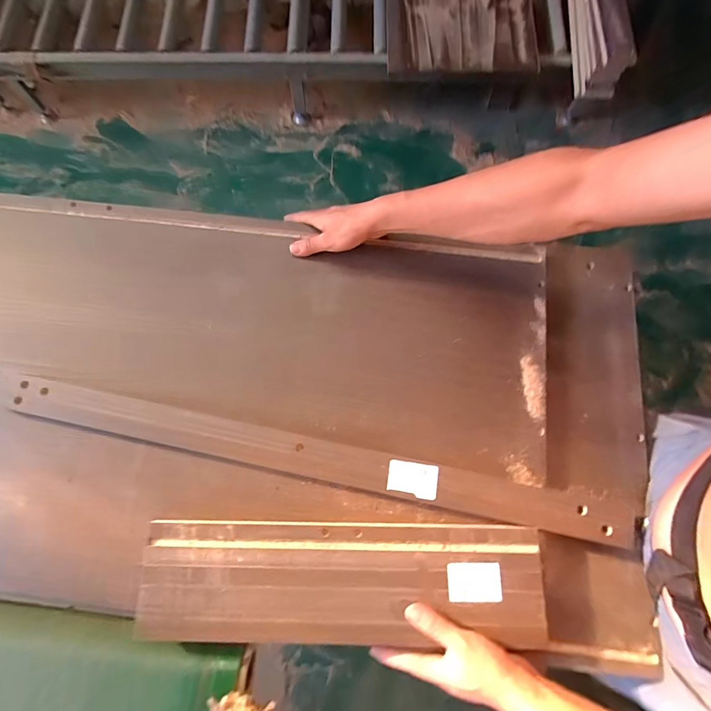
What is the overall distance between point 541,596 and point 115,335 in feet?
2.168

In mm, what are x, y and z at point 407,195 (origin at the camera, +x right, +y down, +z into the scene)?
(65, -206, 495)

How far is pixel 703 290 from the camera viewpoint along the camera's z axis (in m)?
1.550

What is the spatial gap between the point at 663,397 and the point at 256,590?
158.1cm

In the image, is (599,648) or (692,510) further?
(599,648)

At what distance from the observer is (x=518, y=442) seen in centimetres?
51.4

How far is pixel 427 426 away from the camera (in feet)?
1.707

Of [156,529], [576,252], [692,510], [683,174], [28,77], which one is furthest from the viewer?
[28,77]

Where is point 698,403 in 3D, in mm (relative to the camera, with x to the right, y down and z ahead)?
(1240, 175, 1414)

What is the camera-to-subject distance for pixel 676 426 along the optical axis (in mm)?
532

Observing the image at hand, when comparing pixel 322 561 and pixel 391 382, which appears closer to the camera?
pixel 322 561

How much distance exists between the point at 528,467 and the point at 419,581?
0.660 feet

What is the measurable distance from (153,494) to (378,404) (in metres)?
0.320

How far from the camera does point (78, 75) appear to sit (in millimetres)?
1593

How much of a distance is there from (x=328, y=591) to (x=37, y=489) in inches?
15.90

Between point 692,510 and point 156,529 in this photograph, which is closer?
point 692,510

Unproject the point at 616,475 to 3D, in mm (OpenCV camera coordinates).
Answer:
(355, 165, 527)

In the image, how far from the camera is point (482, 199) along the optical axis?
453 millimetres

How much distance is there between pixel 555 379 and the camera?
0.563m

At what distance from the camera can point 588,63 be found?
1.360 metres

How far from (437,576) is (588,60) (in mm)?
1727

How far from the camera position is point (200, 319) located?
0.549 metres

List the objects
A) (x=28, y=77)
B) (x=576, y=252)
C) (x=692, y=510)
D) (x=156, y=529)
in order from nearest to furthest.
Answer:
(x=692, y=510) → (x=156, y=529) → (x=576, y=252) → (x=28, y=77)
